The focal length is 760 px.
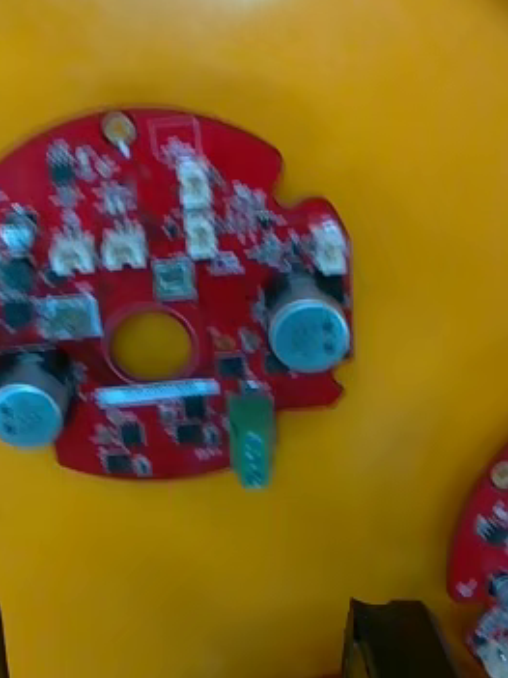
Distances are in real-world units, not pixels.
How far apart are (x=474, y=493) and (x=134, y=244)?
94 mm

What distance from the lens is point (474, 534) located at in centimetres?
18.2

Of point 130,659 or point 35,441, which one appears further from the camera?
point 130,659

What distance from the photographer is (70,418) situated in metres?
0.18

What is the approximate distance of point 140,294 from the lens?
16.5 cm

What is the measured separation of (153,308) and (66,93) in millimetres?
51

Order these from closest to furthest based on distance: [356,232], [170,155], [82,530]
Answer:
[170,155]
[356,232]
[82,530]

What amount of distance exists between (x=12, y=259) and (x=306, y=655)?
12.8 cm

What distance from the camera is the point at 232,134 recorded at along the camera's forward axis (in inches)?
5.98

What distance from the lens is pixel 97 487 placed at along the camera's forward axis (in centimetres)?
19.1

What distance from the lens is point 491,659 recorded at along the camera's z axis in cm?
19.2

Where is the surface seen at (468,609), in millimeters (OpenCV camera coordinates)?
(53, 67, 200)

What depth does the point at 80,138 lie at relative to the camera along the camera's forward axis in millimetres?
150

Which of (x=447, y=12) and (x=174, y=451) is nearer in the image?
(x=447, y=12)

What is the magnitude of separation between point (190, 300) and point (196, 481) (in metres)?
0.05

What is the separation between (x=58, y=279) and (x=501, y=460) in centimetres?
10.5

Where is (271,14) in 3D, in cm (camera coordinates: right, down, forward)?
(0.4, -7.0, 15.8)

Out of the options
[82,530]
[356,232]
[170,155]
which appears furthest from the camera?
[82,530]

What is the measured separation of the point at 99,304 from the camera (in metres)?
0.17

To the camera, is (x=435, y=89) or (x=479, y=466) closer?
(x=435, y=89)

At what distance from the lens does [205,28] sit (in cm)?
15.8

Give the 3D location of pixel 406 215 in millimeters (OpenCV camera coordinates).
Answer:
(34, -28, 173)

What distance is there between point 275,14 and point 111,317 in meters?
0.07
